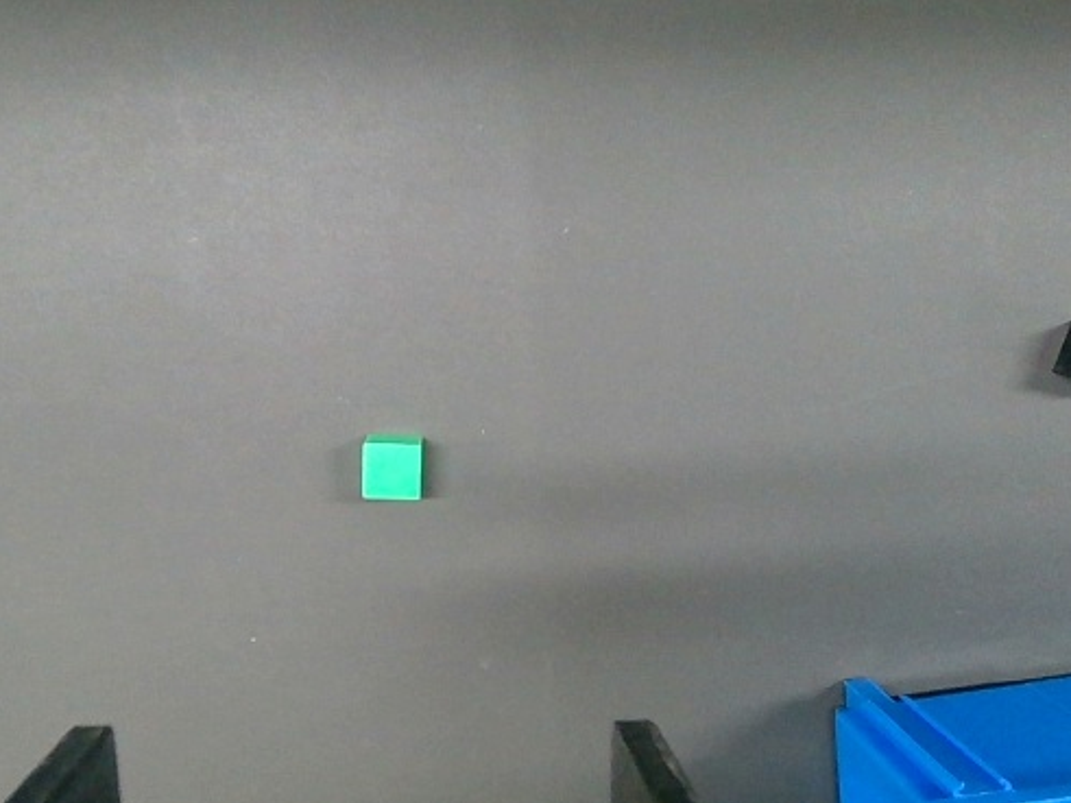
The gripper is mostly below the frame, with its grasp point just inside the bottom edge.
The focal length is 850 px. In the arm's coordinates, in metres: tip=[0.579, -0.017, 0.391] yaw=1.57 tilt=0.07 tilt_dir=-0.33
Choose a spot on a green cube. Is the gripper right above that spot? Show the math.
Green cube: at (395, 470)
Where the gripper would land: (419, 464)
Gap right in the image: about -0.015 m
Gap up in the image: about -0.004 m
Image right, in the arm's axes = (cos(yaw), sin(yaw)) = (cos(1.57), sin(1.57)) = (0.001, 1.000)
Image up, in the arm's axes = (-sin(yaw), cos(yaw)) = (-1.000, 0.001)
Move = gap right * image right + gap up * image up = -0.015 * (0.001, 1.000) + (-0.004) * (-1.000, 0.001) = (0.004, -0.015) m
New position = tip + move = (0.579, -0.017) + (0.004, -0.015) = (0.583, -0.032) m
Distance to move = sqrt(0.004^2 + (-0.015)^2) = 0.016 m
Lined up (within 0.02 m)? 0.016 < 0.02, so yes
